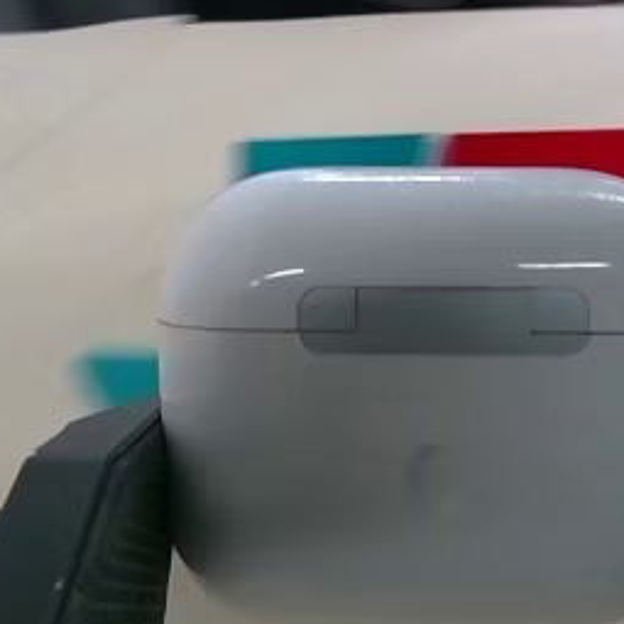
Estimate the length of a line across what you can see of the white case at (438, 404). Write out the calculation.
True size ≈ 4.3 cm
Edges: (438, 170), (438, 620)
Size in pixels = 620 - 170 = 450 px
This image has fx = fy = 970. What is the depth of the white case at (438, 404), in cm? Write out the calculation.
Depth = focal length × true size / size in pixels = 970 × 4.3 / 450 = 9.3 cm
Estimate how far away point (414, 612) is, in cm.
9.2
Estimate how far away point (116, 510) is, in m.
0.08
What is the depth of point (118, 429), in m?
0.09
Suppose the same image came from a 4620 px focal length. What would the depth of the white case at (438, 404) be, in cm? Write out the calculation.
Depth = focal length × true size / size in pixels = 4620 × 4.3 / 450 = 44.1 cm
